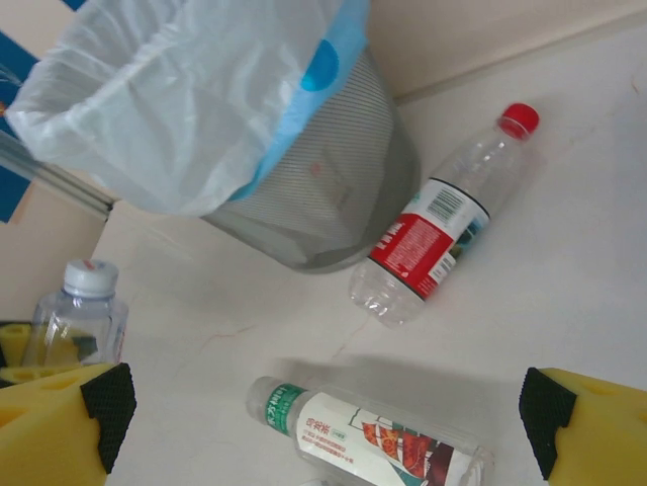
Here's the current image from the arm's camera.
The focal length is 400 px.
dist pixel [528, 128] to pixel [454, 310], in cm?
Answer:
17.4 centimetres
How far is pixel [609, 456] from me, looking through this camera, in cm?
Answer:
6.7 centimetres
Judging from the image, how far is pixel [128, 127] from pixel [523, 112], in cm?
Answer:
31.4 centimetres
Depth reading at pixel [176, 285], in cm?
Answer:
57.8 centimetres
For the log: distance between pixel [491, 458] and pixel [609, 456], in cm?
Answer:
24.2 centimetres
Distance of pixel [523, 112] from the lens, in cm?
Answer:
34.5 centimetres
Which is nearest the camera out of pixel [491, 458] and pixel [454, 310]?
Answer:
Pixel [491, 458]
